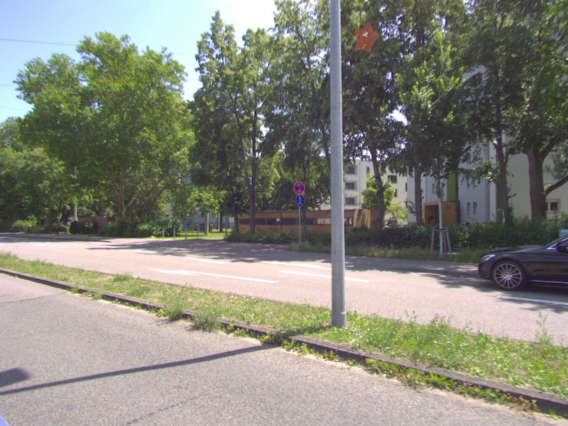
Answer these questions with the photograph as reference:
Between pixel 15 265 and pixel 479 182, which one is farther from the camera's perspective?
pixel 479 182

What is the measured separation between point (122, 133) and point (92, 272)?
89.2ft

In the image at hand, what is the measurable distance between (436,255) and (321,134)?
43.4 ft

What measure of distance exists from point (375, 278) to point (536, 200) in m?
25.4

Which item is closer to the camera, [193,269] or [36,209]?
[193,269]

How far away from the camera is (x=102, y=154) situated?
35.4 metres

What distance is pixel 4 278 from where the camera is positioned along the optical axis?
1044cm

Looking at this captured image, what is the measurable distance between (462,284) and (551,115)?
1232 centimetres

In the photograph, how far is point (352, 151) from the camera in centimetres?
2510

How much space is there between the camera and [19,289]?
8537mm

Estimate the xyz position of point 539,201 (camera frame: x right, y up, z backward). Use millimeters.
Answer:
(19388, 848, -29272)

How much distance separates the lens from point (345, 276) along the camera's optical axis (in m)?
10.7

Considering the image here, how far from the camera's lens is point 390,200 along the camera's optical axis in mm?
36667

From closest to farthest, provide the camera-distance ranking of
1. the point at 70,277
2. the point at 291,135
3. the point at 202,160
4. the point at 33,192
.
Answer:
the point at 70,277 → the point at 291,135 → the point at 202,160 → the point at 33,192

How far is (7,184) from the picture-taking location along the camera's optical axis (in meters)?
56.3

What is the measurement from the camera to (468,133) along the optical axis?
47.9ft

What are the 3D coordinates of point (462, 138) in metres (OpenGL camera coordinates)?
(6.39, 2.57, -13.81)

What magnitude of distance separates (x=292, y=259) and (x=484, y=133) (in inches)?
387

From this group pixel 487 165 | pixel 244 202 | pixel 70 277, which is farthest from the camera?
pixel 244 202

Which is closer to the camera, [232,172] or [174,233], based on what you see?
[232,172]

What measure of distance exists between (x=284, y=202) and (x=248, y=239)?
24.8 meters

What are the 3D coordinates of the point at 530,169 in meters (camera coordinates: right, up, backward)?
(22.75, 3.92, -35.57)

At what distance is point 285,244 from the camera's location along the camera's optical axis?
2447cm
